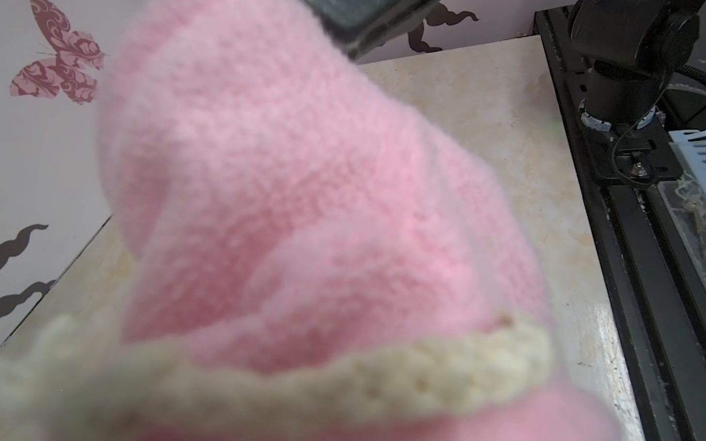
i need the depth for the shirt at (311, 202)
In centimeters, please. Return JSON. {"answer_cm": 4.9}
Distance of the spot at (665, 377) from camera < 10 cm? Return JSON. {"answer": false}
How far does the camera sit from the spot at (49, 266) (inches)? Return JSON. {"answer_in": 20.7}
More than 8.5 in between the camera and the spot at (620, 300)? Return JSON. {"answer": true}
